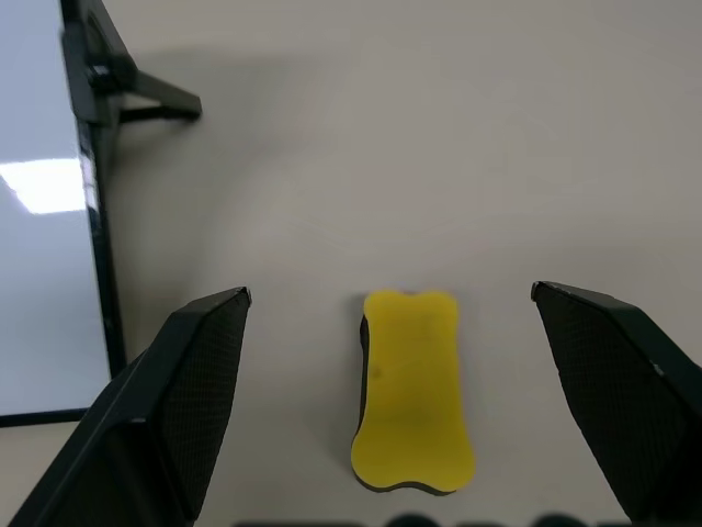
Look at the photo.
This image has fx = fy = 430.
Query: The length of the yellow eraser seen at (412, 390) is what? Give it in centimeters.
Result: 6.9 centimeters
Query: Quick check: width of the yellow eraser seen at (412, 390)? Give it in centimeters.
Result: 3.5 centimeters
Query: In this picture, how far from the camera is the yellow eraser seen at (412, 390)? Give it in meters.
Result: 0.154 meters
